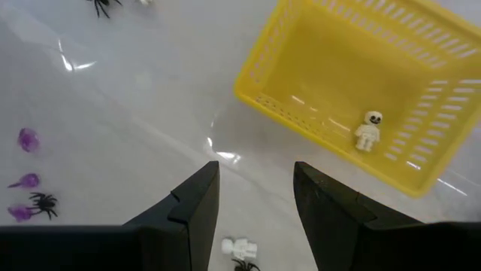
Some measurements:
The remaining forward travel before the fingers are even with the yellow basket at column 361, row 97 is 120 mm.
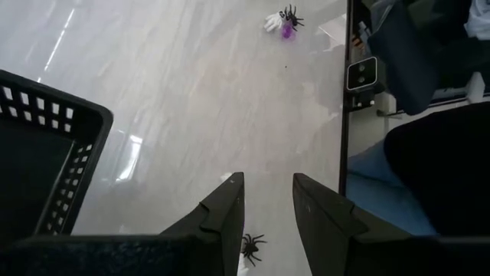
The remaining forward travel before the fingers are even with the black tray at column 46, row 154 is 53 mm.
